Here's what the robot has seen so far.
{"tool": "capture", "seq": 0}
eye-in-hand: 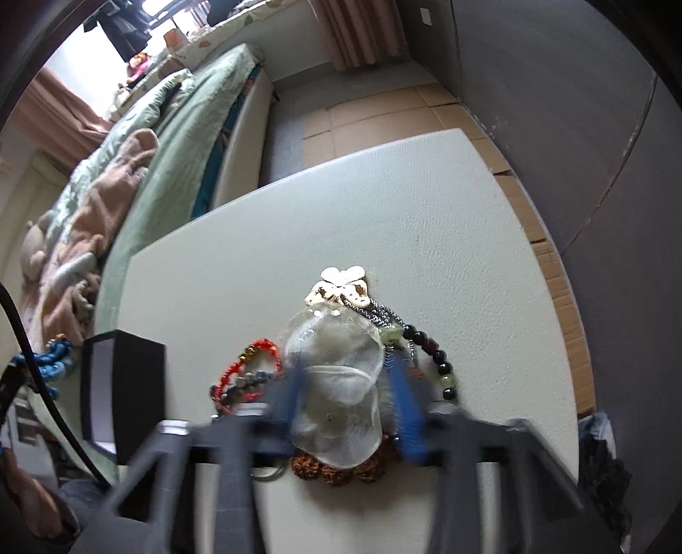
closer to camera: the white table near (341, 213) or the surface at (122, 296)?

The white table near (341, 213).

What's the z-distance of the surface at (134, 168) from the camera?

15.0 inches.

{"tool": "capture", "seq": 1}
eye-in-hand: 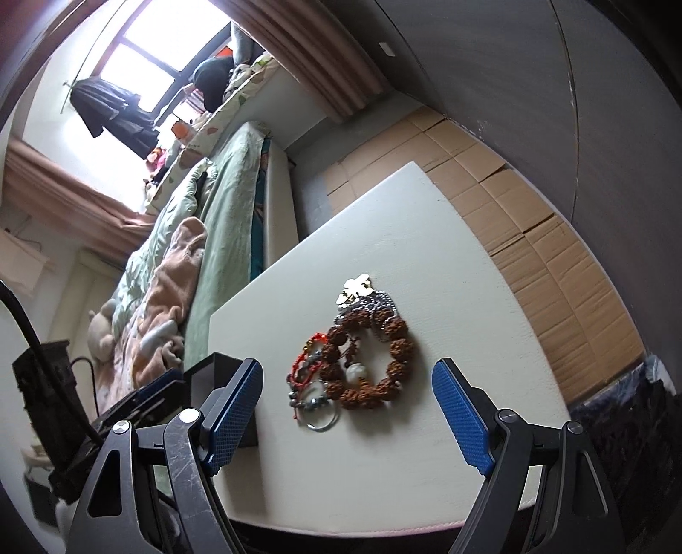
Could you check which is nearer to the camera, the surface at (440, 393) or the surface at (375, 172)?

The surface at (440, 393).

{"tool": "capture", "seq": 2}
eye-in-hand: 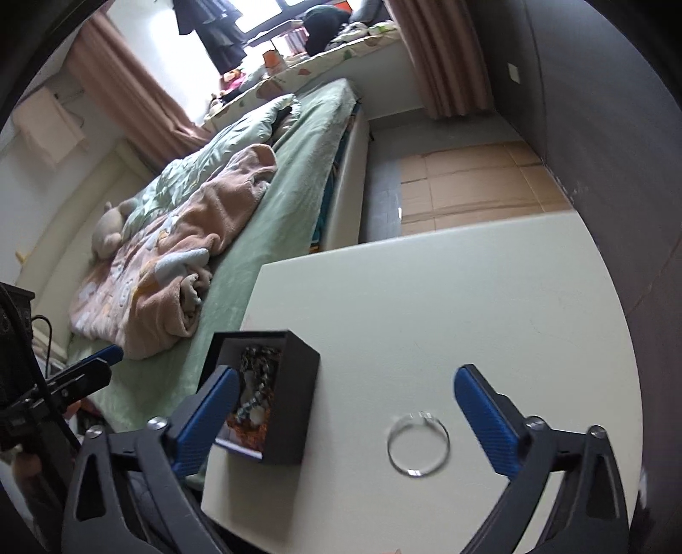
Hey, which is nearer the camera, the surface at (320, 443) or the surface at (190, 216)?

The surface at (320, 443).

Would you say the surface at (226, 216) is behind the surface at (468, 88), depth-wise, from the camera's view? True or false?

False.

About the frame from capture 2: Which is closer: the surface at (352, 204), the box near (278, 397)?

The box near (278, 397).

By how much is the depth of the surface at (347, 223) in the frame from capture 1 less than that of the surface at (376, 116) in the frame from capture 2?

42.8 inches.

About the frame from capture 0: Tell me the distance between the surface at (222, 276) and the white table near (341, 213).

4.5 inches.

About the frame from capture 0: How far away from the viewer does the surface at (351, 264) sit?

6.8 inches.

